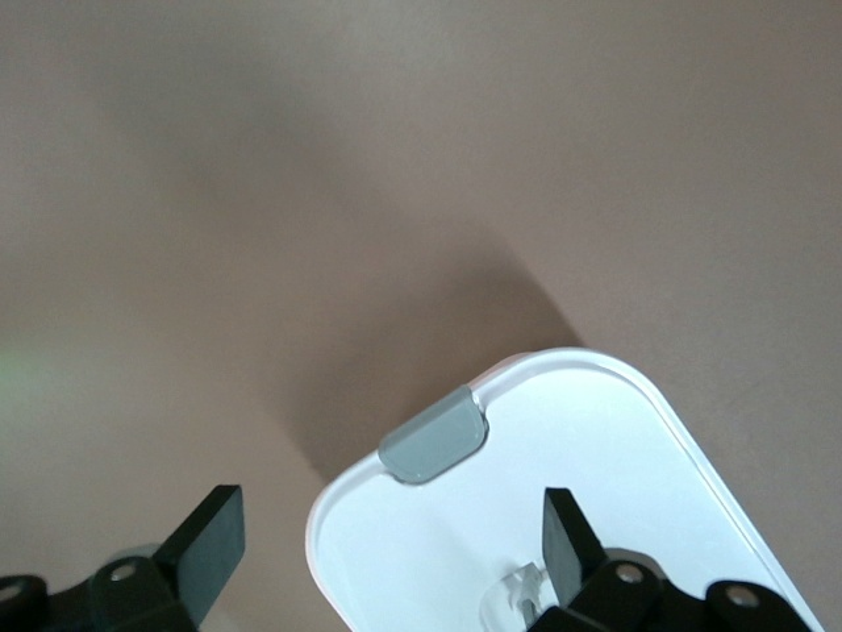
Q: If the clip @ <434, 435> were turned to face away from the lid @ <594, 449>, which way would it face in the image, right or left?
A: left
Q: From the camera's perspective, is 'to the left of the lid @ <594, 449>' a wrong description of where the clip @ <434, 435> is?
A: no
